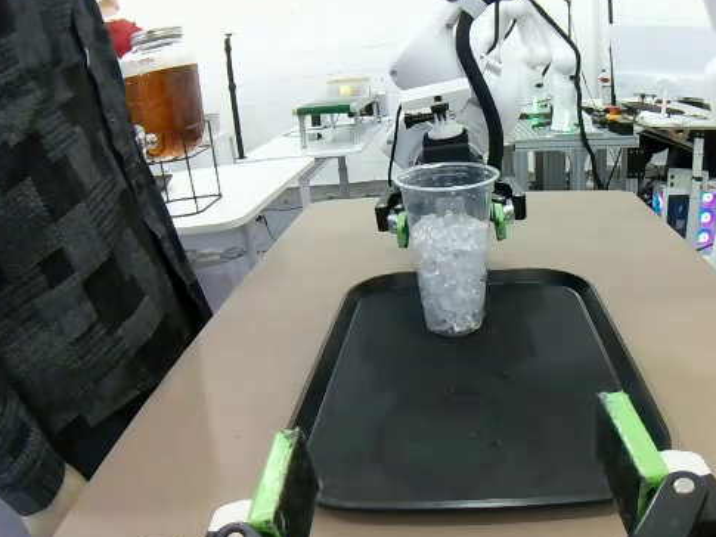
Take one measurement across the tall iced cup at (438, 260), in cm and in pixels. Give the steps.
Real span: about 15.8 cm
Edge pixels: (431, 331), (448, 162)
Span in pixels = sqrt((448 - 431)^2 + (331 - 162)^2) = 170 px
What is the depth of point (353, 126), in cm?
262.2
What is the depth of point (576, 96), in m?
2.356
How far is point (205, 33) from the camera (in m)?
3.312
